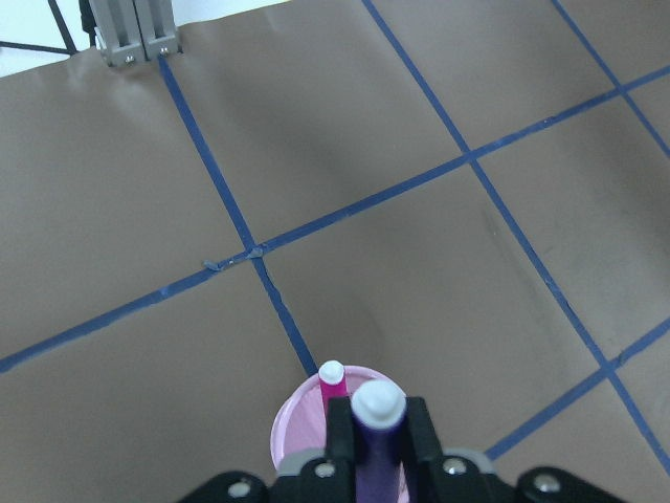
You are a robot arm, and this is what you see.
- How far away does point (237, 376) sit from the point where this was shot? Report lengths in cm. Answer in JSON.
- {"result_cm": 38.2}
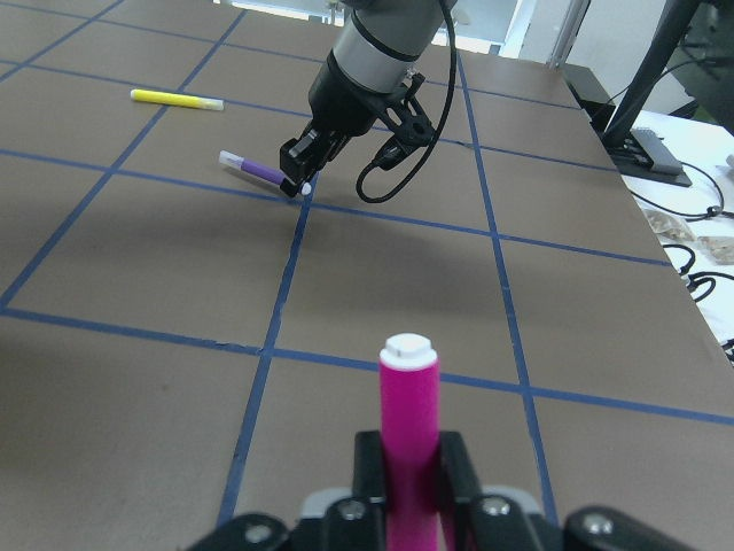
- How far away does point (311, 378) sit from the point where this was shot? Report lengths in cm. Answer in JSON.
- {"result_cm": 46.5}
